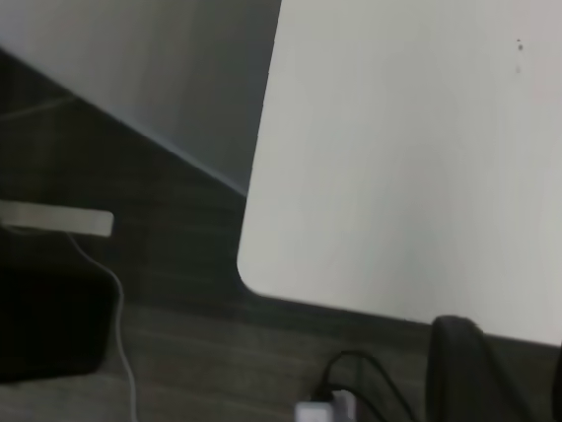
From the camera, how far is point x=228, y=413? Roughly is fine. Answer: 58 in.
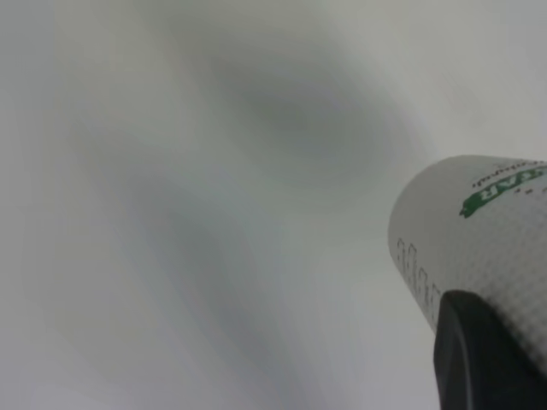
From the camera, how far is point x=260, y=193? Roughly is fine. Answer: 14 in.
